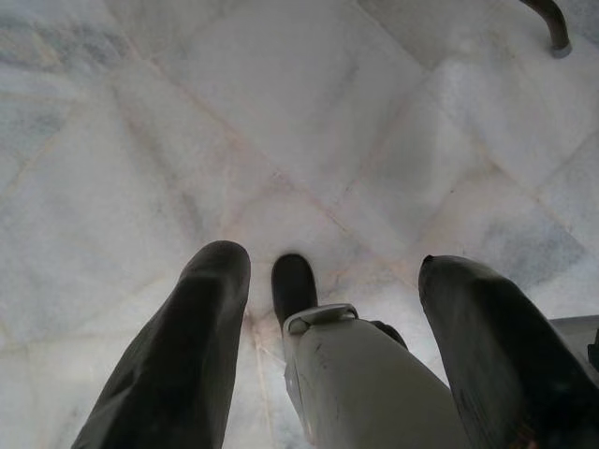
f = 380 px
Would you say pixel [120, 233] lies more than 40 cm from where the camera is? (Y/N)
Y
am i right that pixel [302, 316] is further from camera than pixel [455, 68]
(Y/N)
N
i need the depth for pixel [148, 249]
Measure in centimeters.
61.2
How far does pixel [354, 219] lie from the point of view of this shot? Measure in centimeters.
62.5
Could you estimate how far pixel [329, 43] is from the camera? Measure in centimeters.
60.0
Give me the direct distance from pixel [302, 316] to pixel [329, 43]. Measure in centimeters.
45.2
